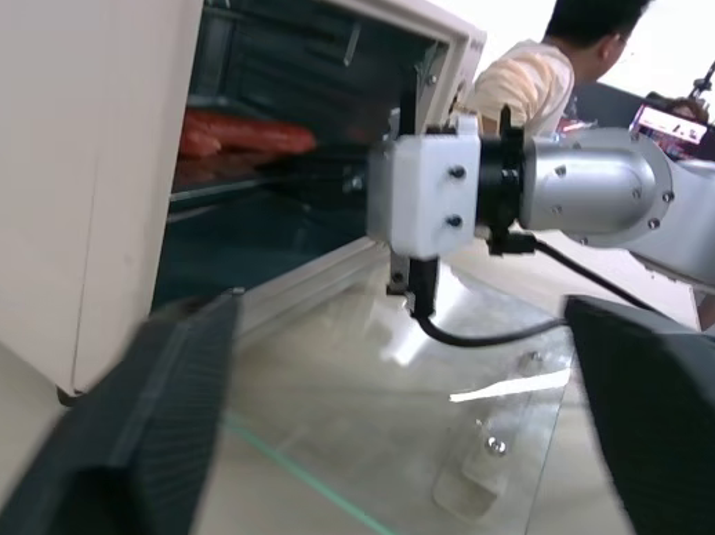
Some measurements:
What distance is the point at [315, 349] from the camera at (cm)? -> 31.3 cm
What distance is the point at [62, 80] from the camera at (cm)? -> 16.4 cm
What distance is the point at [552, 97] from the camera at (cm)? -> 106.7 cm
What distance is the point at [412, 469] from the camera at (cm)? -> 25.2 cm
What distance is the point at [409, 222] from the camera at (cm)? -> 22.3 cm
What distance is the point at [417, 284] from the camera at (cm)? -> 25.2 cm
